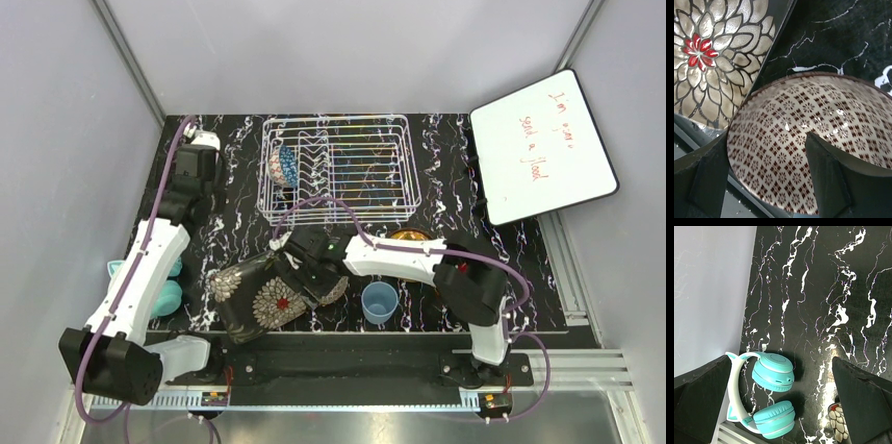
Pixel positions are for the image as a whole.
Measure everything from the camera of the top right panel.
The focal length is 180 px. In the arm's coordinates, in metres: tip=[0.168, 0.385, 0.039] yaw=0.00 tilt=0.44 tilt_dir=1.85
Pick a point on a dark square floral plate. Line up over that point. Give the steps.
Dark square floral plate: pixel (692, 54)
Where the gripper would land: (770, 130)
Gap right in the picture ~ -0.064 m
Gap up in the picture ~ 0.062 m
Picture right, in the arm's axes = (cos(yaw), sin(yaw)) = (cos(0.00), sin(0.00)) = (1.000, 0.000)
Picture up, in the arm's axes = (-sin(yaw), cos(yaw)) = (0.000, 1.000)
Move = gap right * picture right + gap up * picture up = -0.064 * (1.000, 0.000) + 0.062 * (0.000, 1.000) = (-0.064, 0.062) m
New position = tip + move = (0.168, 0.385) + (-0.064, 0.062) = (0.104, 0.447) m
Distance to move = sqrt((-0.064)**2 + 0.062**2) = 0.089 m
Lined up already (within 0.02 m)? 0.089 >= 0.02, so no
